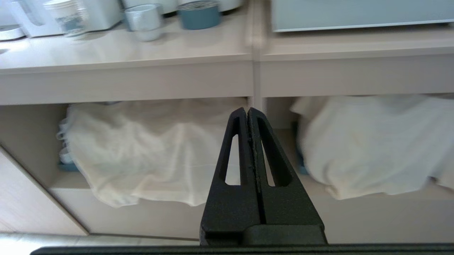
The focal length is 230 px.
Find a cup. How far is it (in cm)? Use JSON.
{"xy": [144, 22], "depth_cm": 54.8}
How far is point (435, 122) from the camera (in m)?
0.621
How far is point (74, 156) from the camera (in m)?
0.854
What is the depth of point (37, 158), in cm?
84.7
